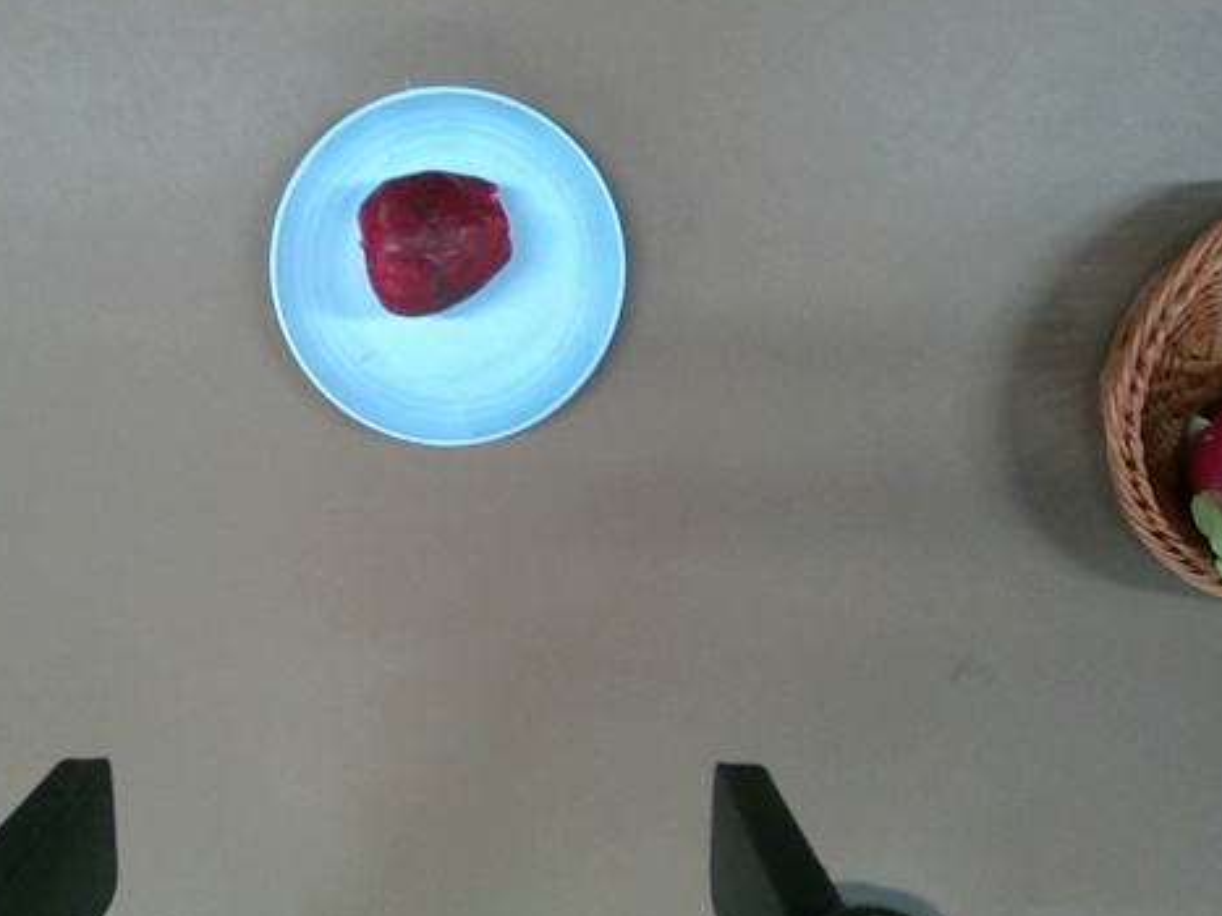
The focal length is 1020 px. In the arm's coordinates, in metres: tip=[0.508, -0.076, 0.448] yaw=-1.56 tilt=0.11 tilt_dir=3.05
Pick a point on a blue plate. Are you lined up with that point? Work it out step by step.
Blue plate: at (472, 375)
Where the gripper would land: (467, 402)
Offset right in the image ~ 0.003 m
Offset up in the image ~ 0.016 m
Image right, in the arm's axes = (cos(yaw), sin(yaw)) = (cos(-1.56), sin(-1.56)) = (0.011, -1.000)
Image up, in the arm's axes = (-sin(yaw), cos(yaw)) = (1.000, 0.011)
Move = offset right * image right + offset up * image up = 0.003 * (0.011, -1.000) + 0.016 * (1.000, 0.011) = (0.016, -0.003) m
Target = tip + move = (0.508, -0.076) + (0.016, -0.003) = (0.524, -0.079) m
Length of the move = sqrt(0.016**2 + (-0.003)**2) = 0.016 m
Lined up (within 0.02 m)? 0.016 < 0.02, so yes
